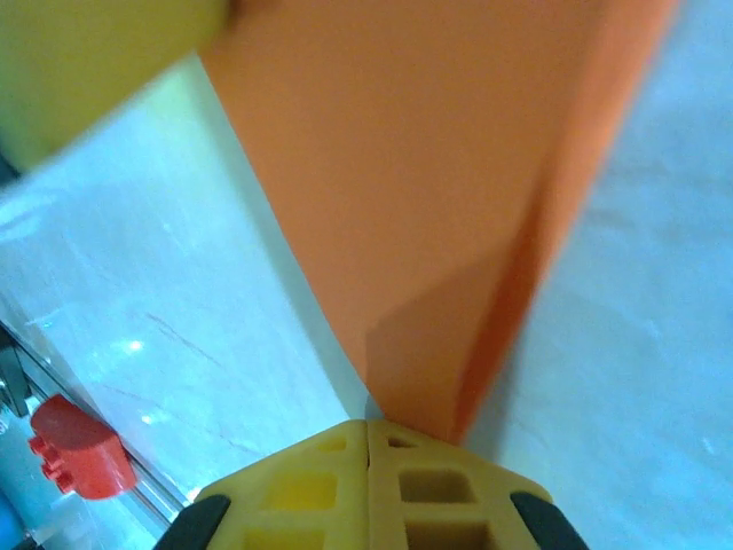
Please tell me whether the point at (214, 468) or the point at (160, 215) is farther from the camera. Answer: The point at (214, 468), it's more distant.
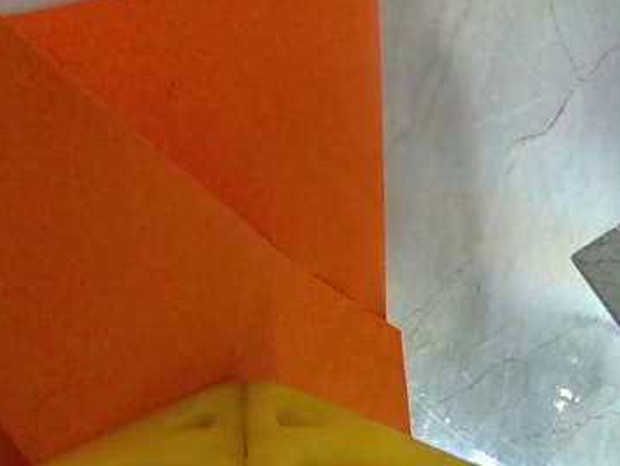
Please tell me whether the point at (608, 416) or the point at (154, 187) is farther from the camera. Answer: The point at (608, 416), it's more distant.
